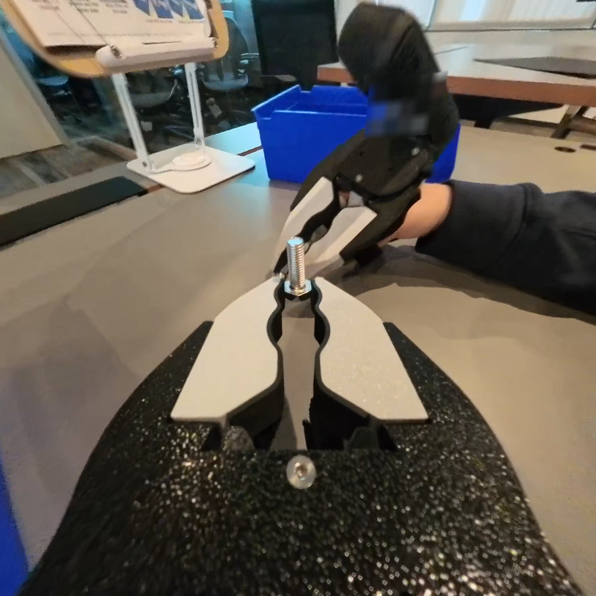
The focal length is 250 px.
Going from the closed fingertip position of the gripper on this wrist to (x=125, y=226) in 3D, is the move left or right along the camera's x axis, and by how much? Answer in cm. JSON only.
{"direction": "left", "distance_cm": 24.0}

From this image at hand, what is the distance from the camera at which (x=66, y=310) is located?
24.7cm

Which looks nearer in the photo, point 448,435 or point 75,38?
point 448,435

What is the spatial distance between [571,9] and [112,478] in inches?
172.78

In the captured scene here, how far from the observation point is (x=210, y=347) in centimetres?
8.3

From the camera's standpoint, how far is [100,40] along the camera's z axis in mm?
305

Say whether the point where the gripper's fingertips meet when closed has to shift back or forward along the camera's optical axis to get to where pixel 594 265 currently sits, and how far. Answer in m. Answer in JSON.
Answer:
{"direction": "forward", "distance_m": 0.065}

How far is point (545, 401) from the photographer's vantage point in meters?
0.179

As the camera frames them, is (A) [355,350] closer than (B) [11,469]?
Yes

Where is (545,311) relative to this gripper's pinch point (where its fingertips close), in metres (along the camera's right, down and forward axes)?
(0.232, 0.022, 0.090)

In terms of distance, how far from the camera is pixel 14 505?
14.6cm

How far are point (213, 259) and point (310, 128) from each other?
0.238 meters

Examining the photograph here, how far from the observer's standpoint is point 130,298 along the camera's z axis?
25.7cm

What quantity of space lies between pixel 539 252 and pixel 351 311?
0.230 m

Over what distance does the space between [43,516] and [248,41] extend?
4214mm

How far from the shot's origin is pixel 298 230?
216mm

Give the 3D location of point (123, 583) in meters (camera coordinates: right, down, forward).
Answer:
(-0.026, 0.043, 0.037)

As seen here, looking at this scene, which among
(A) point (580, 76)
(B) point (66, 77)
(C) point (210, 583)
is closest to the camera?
(C) point (210, 583)

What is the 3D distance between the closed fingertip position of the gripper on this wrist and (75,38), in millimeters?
409

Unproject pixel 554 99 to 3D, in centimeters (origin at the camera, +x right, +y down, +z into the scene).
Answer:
(54.4, -42.1, 53.0)

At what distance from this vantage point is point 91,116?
3168 mm

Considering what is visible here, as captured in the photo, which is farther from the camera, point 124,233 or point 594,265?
point 124,233

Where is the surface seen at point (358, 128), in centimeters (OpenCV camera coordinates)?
(8.2, -23.1, 34.1)

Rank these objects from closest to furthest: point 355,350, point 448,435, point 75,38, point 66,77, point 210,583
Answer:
point 210,583
point 448,435
point 355,350
point 75,38
point 66,77

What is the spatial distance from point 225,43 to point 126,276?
0.481m

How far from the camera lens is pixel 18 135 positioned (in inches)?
98.34

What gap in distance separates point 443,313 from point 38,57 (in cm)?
429.2
